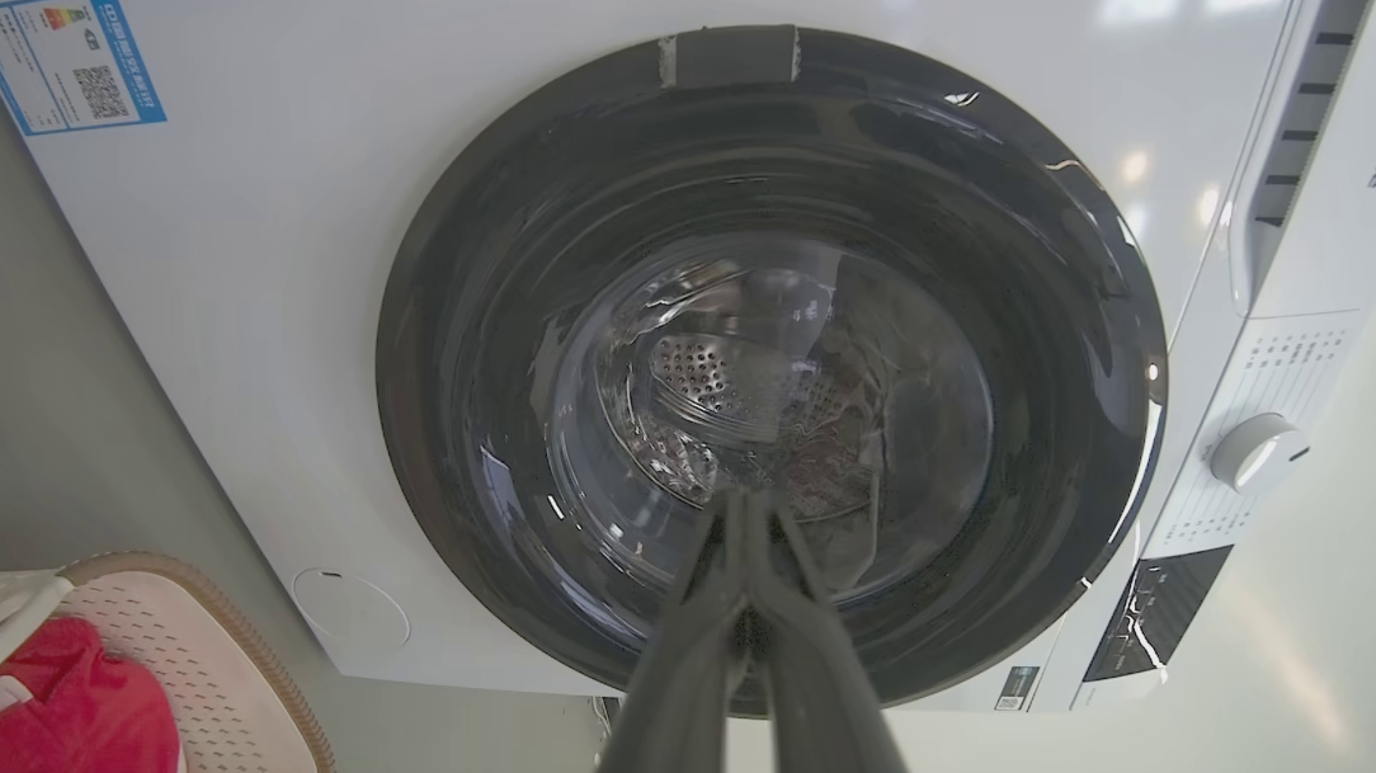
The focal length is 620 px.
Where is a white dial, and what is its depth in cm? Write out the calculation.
Position in the image: (1259, 449)
Edges: (1230, 485), (1287, 420)
Size in the image = √((1287 - 1230)² + (485 - 420)²) = 86 px
Actual size ≈ 4.8 cm
Depth = focal length × actual size / size in the image = 620 × 4.8 / 86 = 34.6 cm
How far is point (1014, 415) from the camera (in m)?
0.36
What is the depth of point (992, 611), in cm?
41.9
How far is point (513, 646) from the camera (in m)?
0.55
